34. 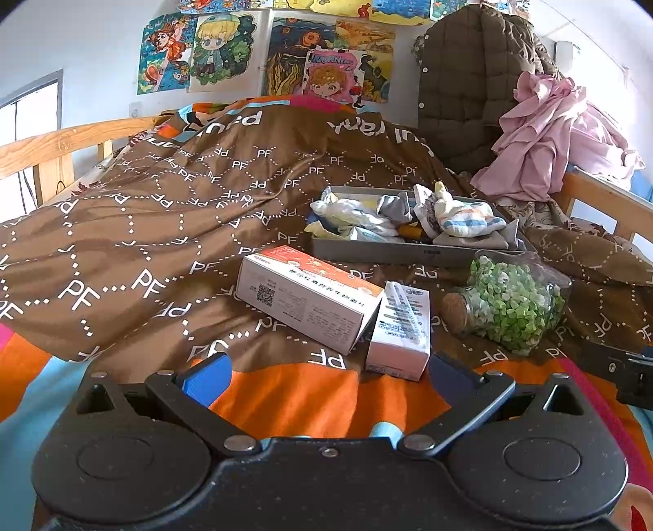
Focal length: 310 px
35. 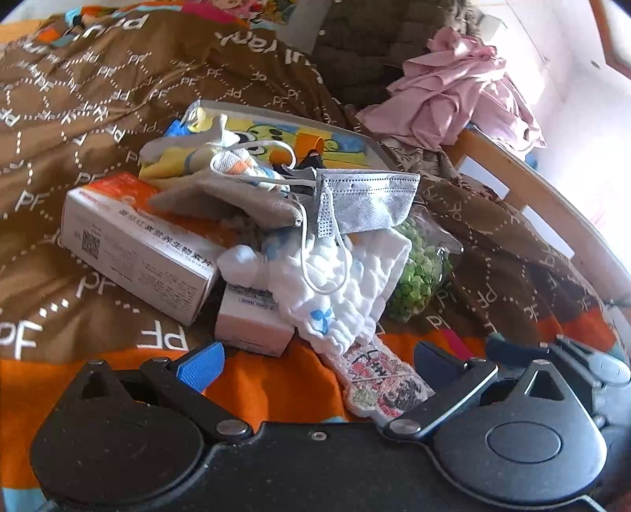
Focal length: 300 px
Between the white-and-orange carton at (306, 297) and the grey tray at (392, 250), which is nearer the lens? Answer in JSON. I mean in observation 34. {"answer": "white-and-orange carton"}
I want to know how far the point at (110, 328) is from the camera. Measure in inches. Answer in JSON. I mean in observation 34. {"answer_in": 8}
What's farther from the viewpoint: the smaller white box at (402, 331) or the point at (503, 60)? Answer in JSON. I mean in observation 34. {"answer": "point at (503, 60)"}
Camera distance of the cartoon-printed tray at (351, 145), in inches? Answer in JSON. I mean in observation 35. {"answer_in": 22}
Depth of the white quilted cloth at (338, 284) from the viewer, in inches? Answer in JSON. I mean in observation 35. {"answer_in": 8}
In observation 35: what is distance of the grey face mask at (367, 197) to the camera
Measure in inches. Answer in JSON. {"answer_in": 8}
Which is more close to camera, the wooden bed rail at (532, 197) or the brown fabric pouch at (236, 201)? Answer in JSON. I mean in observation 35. {"answer": "brown fabric pouch"}
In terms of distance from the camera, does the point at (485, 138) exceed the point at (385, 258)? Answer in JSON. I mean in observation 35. {"answer": true}
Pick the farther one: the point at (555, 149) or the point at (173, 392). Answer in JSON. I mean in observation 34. {"answer": "point at (555, 149)"}
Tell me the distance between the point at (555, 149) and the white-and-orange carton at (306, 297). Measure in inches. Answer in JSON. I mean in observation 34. {"answer_in": 26}
